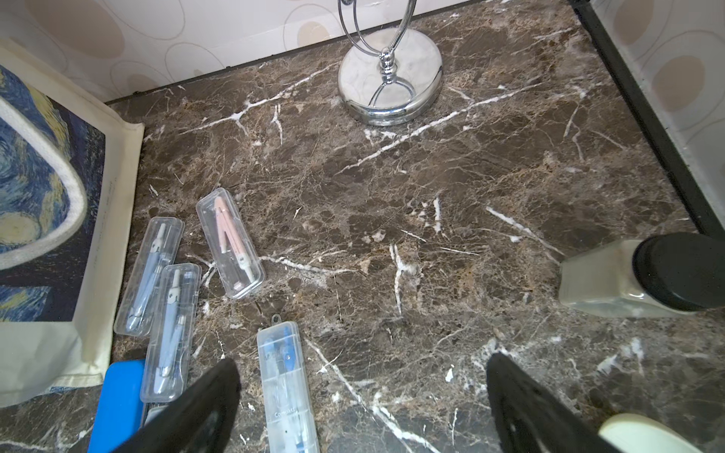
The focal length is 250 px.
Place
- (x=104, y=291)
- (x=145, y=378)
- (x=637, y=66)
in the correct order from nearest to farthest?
(x=145, y=378) < (x=104, y=291) < (x=637, y=66)

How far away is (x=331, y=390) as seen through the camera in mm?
256

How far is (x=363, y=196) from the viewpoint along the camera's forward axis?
31.3cm

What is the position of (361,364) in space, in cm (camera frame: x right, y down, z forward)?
(0.1, 13.2, 25.8)

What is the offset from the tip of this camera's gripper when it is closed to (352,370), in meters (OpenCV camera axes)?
(-0.010, 0.087, 0.163)

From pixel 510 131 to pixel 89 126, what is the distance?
0.521m

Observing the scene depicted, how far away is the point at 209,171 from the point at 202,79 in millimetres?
188

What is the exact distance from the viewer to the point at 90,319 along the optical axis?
0.960ft

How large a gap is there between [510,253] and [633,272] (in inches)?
4.07

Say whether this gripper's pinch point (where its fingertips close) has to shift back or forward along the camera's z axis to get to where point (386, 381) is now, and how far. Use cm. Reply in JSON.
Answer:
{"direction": "forward", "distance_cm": 15.4}

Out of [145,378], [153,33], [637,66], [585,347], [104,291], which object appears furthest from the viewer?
[153,33]

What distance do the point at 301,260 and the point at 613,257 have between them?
27.9cm

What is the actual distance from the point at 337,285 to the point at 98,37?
1.739 ft

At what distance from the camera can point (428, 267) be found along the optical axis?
274 millimetres

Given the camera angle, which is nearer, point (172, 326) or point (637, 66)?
point (172, 326)

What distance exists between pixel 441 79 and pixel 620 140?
0.208 meters

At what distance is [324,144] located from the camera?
1.140ft

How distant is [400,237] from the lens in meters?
0.289

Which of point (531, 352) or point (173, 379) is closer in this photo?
point (531, 352)

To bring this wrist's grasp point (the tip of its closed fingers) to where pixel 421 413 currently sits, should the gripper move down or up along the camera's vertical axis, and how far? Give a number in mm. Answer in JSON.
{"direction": "down", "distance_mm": 112}

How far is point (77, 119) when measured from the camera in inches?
11.96

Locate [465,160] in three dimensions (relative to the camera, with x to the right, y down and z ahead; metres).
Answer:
(0.125, -0.072, 0.303)

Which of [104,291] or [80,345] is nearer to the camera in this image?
[80,345]

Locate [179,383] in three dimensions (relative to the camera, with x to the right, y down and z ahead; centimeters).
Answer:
(-19.9, 16.2, 27.8)

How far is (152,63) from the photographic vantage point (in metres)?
0.445

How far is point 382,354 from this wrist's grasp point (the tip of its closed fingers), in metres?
0.178

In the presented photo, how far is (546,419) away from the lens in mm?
63
